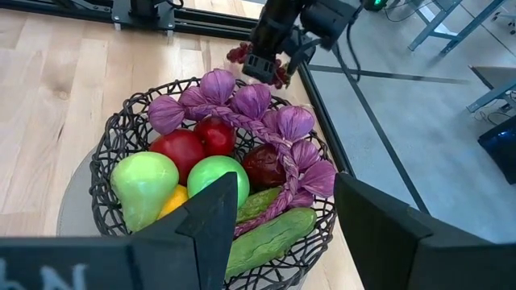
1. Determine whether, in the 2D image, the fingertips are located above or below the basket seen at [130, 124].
below
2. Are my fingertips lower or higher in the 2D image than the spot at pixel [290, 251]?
higher
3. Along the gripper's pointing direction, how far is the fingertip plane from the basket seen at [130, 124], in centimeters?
24.5 centimeters
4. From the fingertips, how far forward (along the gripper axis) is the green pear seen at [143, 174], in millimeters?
167 millimeters
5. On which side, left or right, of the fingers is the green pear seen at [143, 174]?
left
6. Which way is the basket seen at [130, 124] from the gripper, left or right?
left
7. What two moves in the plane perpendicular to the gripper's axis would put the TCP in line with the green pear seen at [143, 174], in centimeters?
left 13.9 centimeters, then down 8.1 centimeters
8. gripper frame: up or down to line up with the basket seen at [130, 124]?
down
